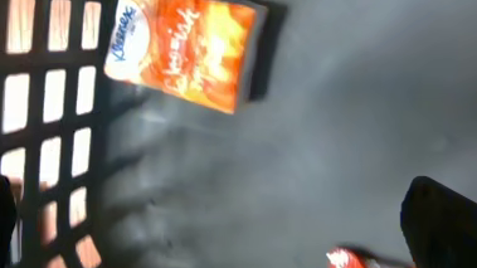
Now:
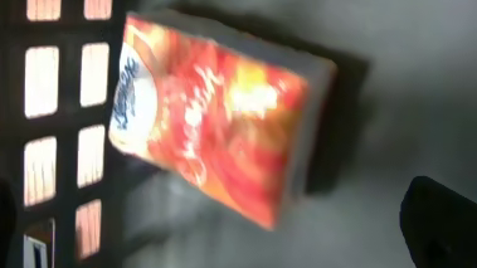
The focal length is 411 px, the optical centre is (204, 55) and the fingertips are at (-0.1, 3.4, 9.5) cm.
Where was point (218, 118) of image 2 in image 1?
[196, 41]
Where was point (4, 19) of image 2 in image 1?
out of view
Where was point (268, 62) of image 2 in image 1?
[229, 2]
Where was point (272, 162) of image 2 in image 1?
[234, 65]
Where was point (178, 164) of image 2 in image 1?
[164, 80]
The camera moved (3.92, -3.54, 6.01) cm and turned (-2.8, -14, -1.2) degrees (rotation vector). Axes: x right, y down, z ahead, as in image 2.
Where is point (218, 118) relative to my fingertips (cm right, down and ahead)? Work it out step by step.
Match in image 1: (196, 41)
Lens distortion: small
With the camera's turn undone = (196, 41) rotated by (2.8, 14, 1.2) degrees = (299, 21)
Disparity in y = 21 - 118 = -97 px
Pixels from centre = 21 - 55 = -34 px
Depth = (focal length × move down - pixels from centre × move ahead) / disparity = (411 × (-3.54) - (-34) × 6.01) / (-97) = (-1454.94 - (-204.34)) / (-97) = -1250.6 / (-97) = 12.9 cm
Right of the camera = (x - centre x) × depth / focal length = (218 - 204) × 12.9 / 411 = 0.4 cm
Down from the camera = (y - centre y) × depth / focal length = (118 - 55) × 12.9 / 411 = 2.0 cm
From the fingertips = (right, down, depth) - fingertips = (0.4, 2.0, 12.9) - (-0.1, 3.4, 9.5) = (0.5, -1.4, 3.4) cm
If I closed now, would that point be between the fingertips? no
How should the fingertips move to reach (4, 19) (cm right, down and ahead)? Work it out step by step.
Match in image 1: out of view, so can't triangulate
Depth ≈ 13.3 cm
Right of the camera = (x - centre x) × depth / focal length = (4 - 204) × 13.3 / 411 = -6.5 cm
Down from the camera = (y - centre y) × depth / focal length = (19 - 55) × 13.3 / 411 = -1.2 cm
From the fingertips = (right, down, depth) - fingertips = (-6.5, -1.2, 13.3) - (-0.1, 3.4, 9.5) = (-6.4, -4.6, 3.8) cm
If I closed now, would that point be between the fingertips? no
